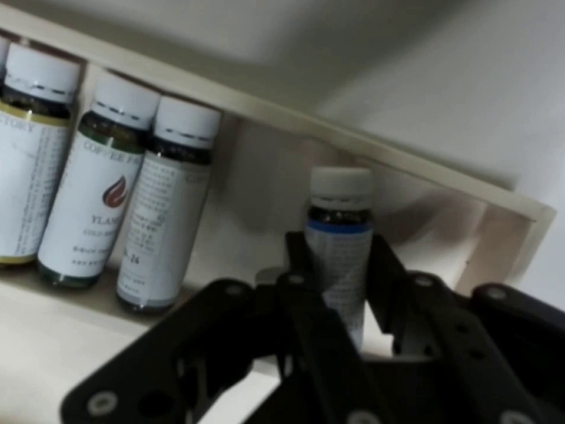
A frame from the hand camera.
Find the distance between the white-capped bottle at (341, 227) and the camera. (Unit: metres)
0.15

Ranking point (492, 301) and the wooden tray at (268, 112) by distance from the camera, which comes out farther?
wooden tray at (268, 112)

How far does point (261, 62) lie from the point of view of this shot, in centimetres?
16

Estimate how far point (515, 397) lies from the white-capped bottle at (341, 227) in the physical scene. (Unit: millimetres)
81

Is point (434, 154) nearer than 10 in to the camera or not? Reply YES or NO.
YES

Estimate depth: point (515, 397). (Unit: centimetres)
8

